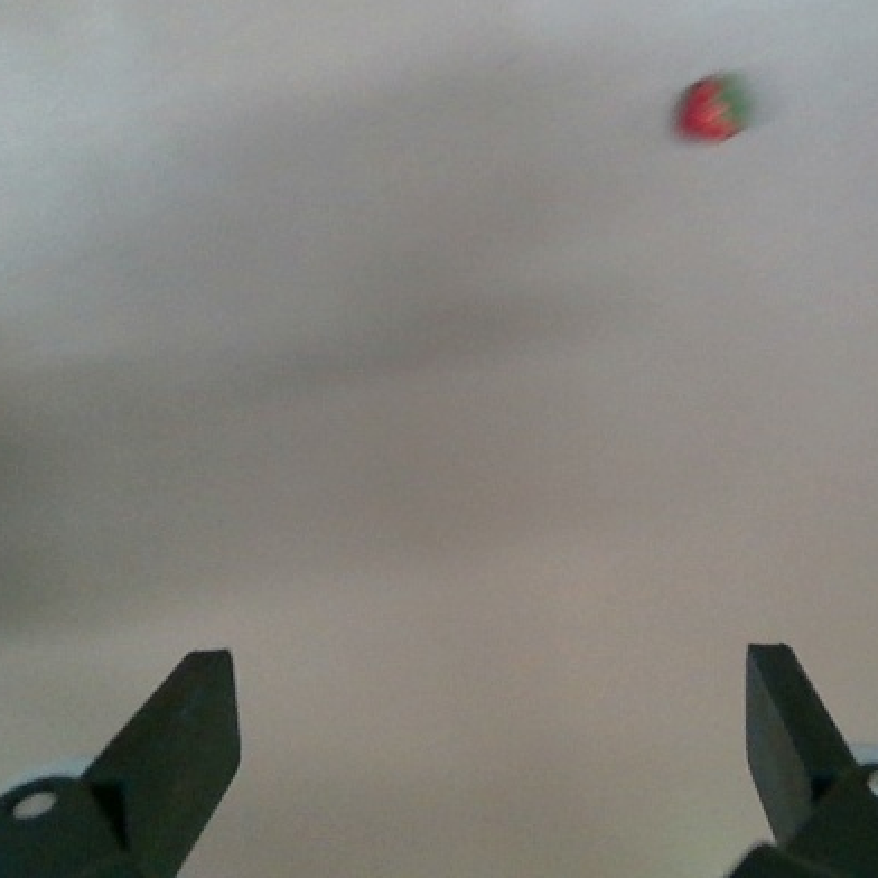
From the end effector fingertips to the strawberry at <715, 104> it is 35 centimeters.
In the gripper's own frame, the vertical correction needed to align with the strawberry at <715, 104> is 15 centimeters up.
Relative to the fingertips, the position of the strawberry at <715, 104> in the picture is higher.
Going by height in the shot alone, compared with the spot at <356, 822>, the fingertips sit higher.
